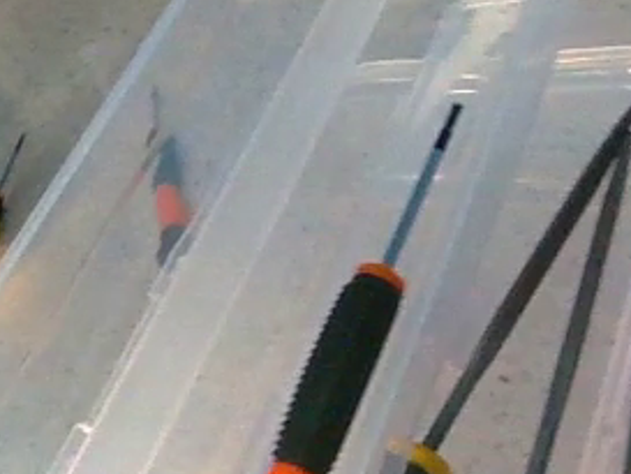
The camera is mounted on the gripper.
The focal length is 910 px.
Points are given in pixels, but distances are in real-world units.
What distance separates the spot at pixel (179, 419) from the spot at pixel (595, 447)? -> 8.8 cm
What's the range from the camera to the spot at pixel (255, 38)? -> 30.0 cm
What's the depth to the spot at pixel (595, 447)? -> 19.3 cm
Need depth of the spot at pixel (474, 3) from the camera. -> 26.5 cm
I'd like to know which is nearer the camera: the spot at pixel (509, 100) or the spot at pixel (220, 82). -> the spot at pixel (509, 100)
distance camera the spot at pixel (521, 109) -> 20.7 cm
